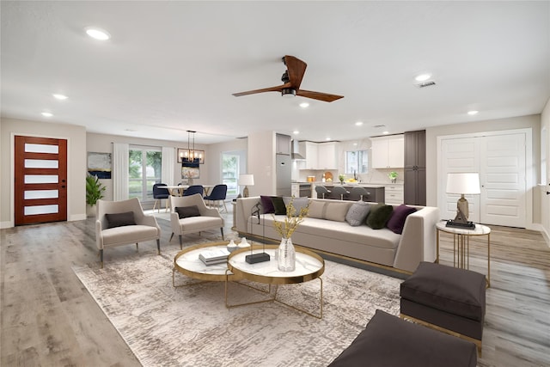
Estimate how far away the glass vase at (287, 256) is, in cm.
233.4
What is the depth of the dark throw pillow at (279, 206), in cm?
469.1
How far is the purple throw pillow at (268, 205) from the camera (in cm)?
489.8
